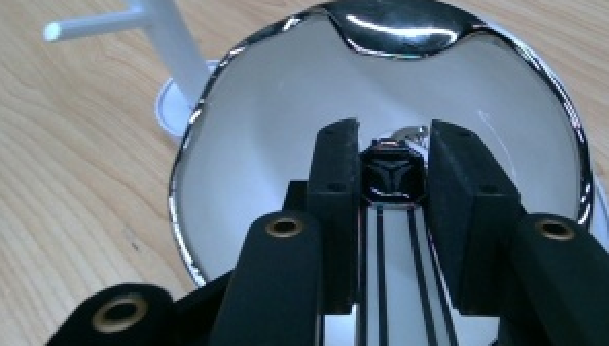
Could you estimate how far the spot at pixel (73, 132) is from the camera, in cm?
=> 29.4
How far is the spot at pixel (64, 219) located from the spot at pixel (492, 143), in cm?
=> 22.8
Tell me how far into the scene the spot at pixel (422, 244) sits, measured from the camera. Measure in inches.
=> 3.6
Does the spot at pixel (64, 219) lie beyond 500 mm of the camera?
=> Nope
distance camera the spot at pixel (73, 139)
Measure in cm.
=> 29.2
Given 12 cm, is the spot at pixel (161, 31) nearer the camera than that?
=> Nope
